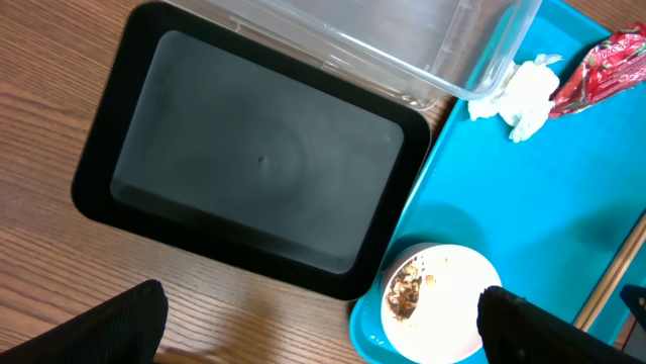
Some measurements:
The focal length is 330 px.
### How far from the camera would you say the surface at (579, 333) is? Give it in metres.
~0.066 metres

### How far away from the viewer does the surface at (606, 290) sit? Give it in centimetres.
~37.9 centimetres

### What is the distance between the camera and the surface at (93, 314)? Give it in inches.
~2.7 inches

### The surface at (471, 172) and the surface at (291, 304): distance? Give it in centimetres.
~23.4 centimetres

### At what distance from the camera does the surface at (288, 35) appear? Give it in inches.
~12.0 inches

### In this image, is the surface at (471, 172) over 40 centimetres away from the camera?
No

